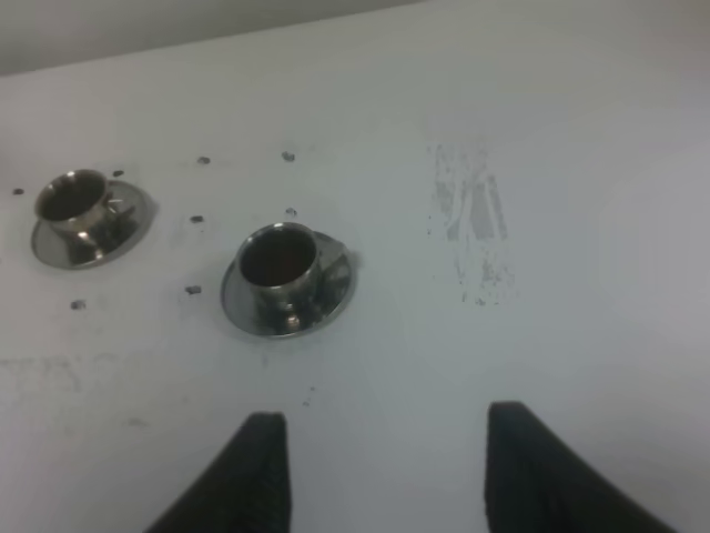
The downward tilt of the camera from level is 49 deg.
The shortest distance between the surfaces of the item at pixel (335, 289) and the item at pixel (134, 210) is 0.096 metres.
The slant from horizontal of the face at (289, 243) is 29 deg.
